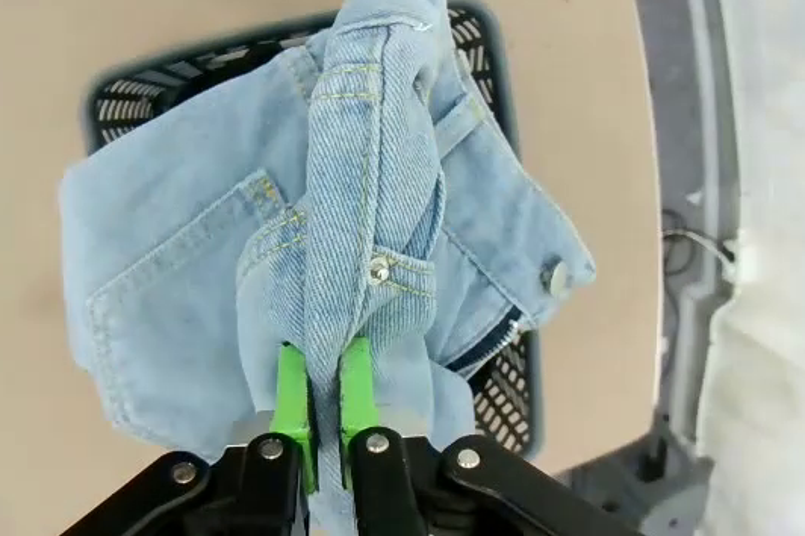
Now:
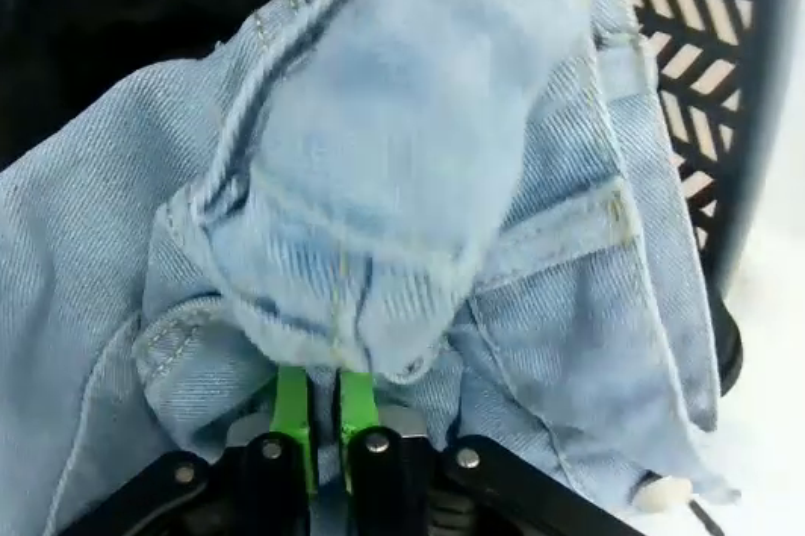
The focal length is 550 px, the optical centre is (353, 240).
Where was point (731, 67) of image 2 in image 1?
[493, 113]
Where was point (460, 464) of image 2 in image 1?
on the gripper
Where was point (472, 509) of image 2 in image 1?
on the gripper
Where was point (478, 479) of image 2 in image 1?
on the gripper
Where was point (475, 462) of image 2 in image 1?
on the gripper
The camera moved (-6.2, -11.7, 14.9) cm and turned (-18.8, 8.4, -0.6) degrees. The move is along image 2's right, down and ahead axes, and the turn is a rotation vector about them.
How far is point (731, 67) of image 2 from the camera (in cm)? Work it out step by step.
Match in image 1: (493, 113)
Lens distortion: too large to triangulate
Estimated depth: about 11.6 cm
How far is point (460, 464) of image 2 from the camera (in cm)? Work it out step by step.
Match in image 1: it moves with the camera, so can't triangulate
Estimated depth: about 9.4 cm
